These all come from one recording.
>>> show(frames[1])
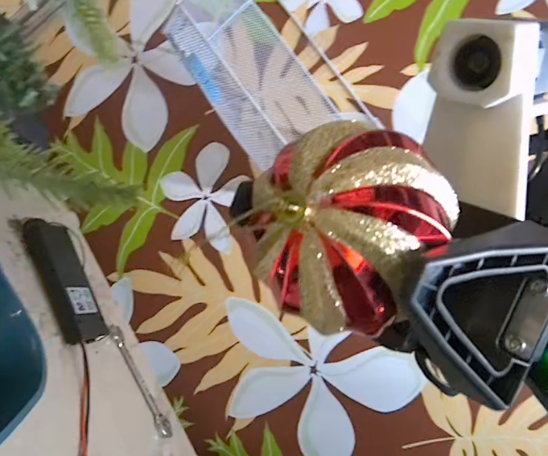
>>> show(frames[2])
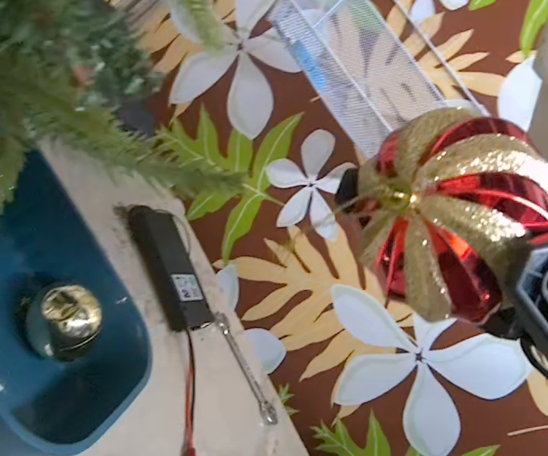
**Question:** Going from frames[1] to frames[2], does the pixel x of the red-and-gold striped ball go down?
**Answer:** No

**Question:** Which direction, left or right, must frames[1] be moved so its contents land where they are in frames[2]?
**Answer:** Right

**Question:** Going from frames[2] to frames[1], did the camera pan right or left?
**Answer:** Right

